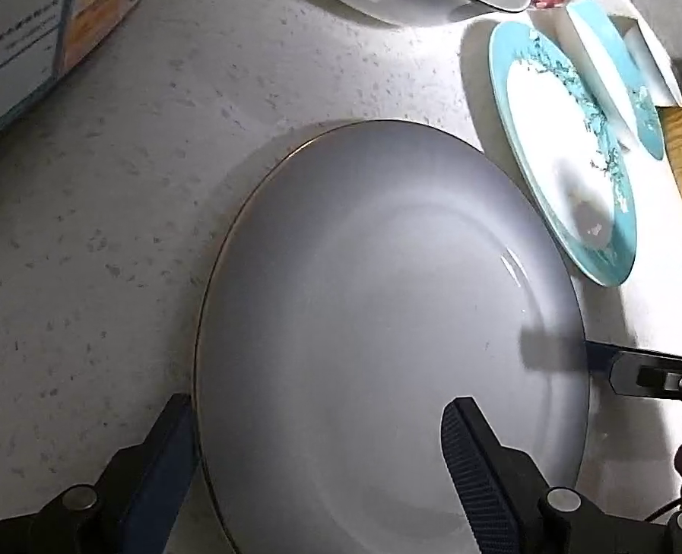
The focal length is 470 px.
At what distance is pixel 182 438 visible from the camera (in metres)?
0.097

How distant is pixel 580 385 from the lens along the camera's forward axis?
8.81 inches

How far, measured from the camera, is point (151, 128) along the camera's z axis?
5.59 inches

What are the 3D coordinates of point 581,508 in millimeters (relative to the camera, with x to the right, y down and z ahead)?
(42, 39, 66)

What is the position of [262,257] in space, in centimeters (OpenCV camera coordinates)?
(-2.4, -0.6, 14.4)

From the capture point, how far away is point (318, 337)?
154 mm

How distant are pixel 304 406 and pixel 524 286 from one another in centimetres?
12.6

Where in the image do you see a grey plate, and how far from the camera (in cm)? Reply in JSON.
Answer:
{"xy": [384, 400], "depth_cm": 16.1}

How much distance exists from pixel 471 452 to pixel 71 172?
0.134 m

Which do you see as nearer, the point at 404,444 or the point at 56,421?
the point at 56,421

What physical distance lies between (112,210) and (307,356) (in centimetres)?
7.6

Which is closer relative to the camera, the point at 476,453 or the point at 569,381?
the point at 476,453

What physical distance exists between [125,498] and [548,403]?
7.72 inches

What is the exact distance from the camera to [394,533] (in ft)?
0.468

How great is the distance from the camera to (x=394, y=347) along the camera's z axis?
170 mm

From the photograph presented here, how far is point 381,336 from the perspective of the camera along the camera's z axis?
6.64 inches

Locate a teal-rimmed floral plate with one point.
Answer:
(566, 157)

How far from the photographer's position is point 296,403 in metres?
0.140

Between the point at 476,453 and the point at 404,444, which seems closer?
the point at 476,453
